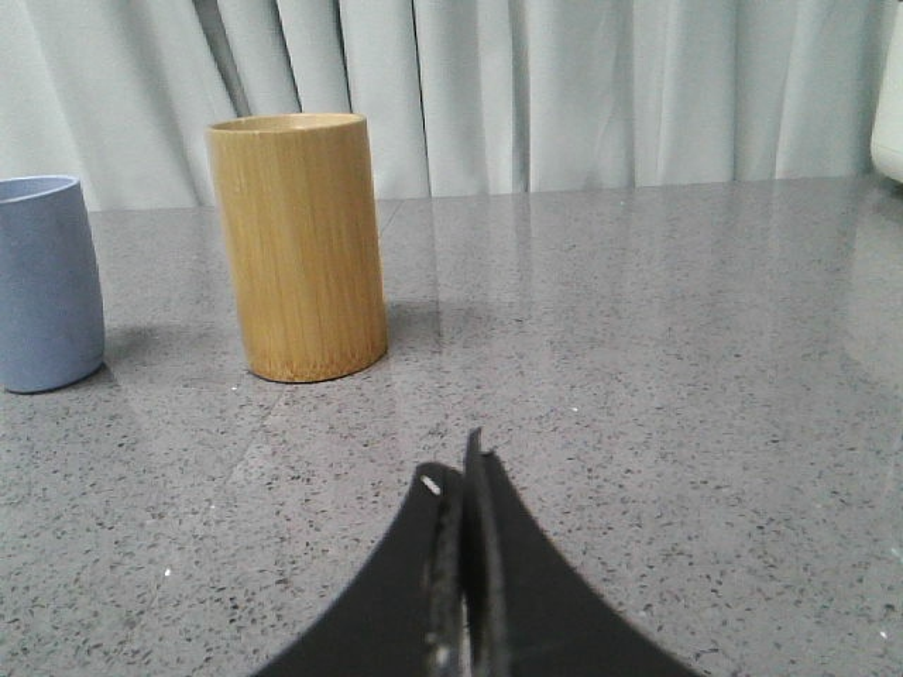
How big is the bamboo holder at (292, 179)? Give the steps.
Real span ≈ 14.9 cm
Edge pixels: (285, 116), (314, 379)
Span in the image = √((314 − 285)² + (379 − 116)²) = 265 px
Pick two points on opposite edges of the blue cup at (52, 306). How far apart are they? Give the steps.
Real span ≈ 11.9 cm
Edge pixels: (52, 177), (52, 388)
Span in the image = 388 − 177 = 211 px
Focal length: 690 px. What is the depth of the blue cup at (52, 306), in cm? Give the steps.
Depth = focal length × real span / span in the image = 690 × 11.9 / 211 = 38.9 cm
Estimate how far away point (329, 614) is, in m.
0.072
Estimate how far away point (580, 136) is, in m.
0.731
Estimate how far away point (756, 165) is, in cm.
72.9
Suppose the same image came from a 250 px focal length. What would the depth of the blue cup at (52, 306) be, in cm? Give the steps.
Depth = focal length × real span / span in the image = 250 × 11.9 / 211 = 14.1 cm
